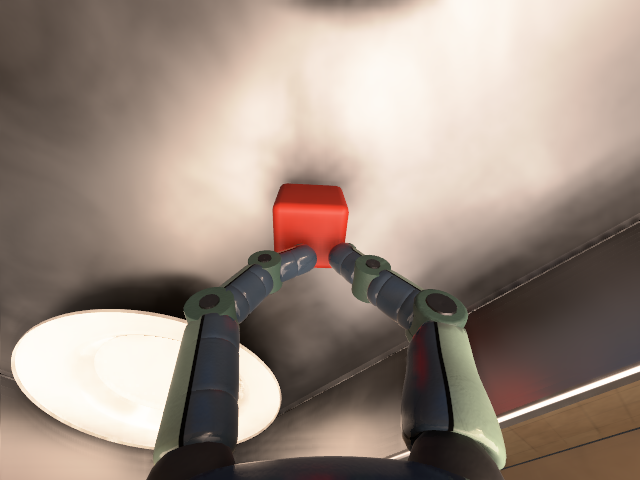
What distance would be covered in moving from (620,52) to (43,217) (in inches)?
9.73

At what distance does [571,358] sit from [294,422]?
0.594ft

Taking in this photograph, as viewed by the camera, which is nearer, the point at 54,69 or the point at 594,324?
the point at 54,69

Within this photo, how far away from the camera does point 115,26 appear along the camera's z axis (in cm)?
8.0

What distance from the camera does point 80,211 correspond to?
112 mm

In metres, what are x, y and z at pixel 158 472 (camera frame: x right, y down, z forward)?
(-0.022, 0.032, 0.033)

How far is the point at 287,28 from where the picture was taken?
3.22 inches

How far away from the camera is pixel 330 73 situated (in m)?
0.09

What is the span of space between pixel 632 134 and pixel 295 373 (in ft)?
0.73

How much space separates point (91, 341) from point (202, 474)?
0.16m

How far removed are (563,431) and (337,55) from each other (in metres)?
3.80

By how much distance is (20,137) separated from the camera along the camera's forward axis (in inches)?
3.78

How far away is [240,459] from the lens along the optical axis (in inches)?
8.08

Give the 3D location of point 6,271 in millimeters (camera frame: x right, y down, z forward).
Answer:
(-166, 17, 128)

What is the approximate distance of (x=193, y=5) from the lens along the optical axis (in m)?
0.08

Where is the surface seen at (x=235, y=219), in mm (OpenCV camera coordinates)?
(-41, -10, 116)

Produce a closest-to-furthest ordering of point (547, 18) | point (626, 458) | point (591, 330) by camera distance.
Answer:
point (547, 18) → point (591, 330) → point (626, 458)

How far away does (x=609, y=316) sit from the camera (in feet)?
0.35

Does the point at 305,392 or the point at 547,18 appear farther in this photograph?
the point at 305,392

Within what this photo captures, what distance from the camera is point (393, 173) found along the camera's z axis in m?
0.11

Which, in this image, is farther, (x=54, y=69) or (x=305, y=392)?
(x=305, y=392)

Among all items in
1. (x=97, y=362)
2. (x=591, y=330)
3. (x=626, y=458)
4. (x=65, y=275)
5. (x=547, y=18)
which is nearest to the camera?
(x=547, y=18)

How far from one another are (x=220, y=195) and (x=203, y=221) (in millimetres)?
17
